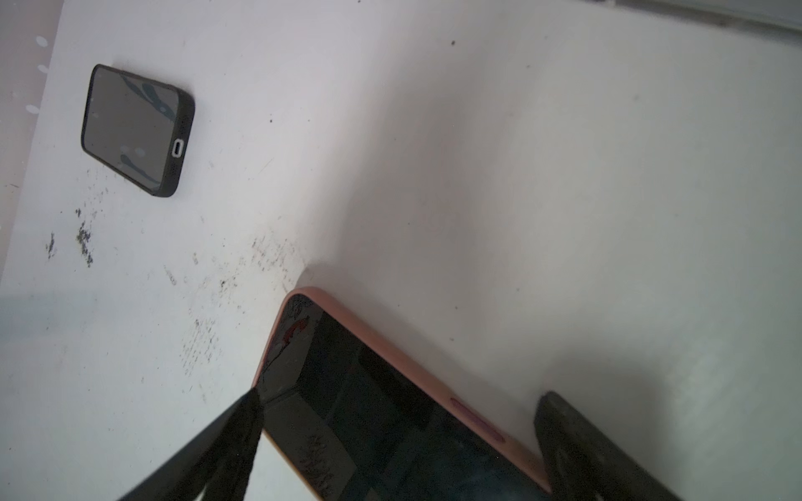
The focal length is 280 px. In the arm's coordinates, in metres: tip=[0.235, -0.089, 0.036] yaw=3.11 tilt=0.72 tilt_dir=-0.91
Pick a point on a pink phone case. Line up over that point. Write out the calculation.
Pink phone case: at (505, 444)
Spot straight below the gripper: (419, 386)
Gap right in the image ~ 0.030 m
Gap up in the image ~ -0.014 m
Image right, in the arm's axes = (cos(yaw), sin(yaw)) = (cos(3.11), sin(3.11)) = (-1.000, 0.032)
Image up, in the arm's axes = (-sin(yaw), cos(yaw)) = (-0.032, -1.000)
Move = gap right * image right + gap up * image up = 0.030 * (-1.000, 0.032) + (-0.014) * (-0.032, -1.000) = (-0.030, 0.015) m
New position = tip + move = (0.235, -0.089) + (-0.030, 0.015) = (0.205, -0.074) m
Distance to move = sqrt((-0.030)**2 + 0.015**2) = 0.034 m
Lined up before moving (within 0.02 m)? 0.034 >= 0.02, so no
